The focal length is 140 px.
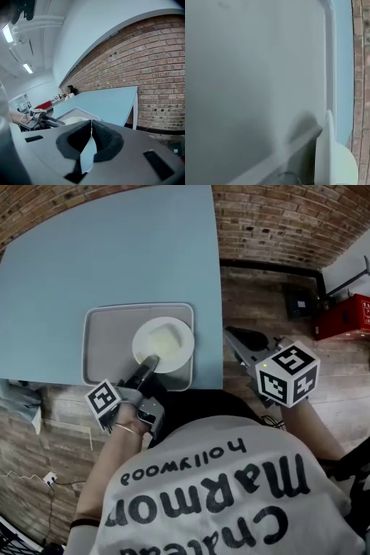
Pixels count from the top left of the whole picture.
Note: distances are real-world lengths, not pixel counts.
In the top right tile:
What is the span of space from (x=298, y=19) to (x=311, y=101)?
9.9cm

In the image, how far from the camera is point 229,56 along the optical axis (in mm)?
81

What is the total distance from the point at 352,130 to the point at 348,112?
0.238 meters

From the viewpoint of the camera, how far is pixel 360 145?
2.239 ft

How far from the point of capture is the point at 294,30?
13.5cm

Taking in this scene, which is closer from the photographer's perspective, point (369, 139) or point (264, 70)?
point (264, 70)

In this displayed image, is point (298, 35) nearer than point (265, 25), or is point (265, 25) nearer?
point (265, 25)

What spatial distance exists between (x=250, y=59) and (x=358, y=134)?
0.825 m

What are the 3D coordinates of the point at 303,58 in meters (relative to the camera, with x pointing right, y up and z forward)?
(0.028, 0.039, 0.154)

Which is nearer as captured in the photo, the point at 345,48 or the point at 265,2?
the point at 265,2

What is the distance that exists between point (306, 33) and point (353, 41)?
0.708 meters

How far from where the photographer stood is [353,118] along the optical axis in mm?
712

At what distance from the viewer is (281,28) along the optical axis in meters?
0.118

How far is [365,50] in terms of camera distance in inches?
26.15

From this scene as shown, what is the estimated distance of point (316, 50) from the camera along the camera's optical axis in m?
0.186

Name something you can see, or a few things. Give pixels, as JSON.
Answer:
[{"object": "plate", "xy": [322, 159]}, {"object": "tray", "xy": [233, 59]}]

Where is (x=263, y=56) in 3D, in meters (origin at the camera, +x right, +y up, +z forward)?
(-0.011, 0.026, 0.102)

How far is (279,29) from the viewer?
0.115 m
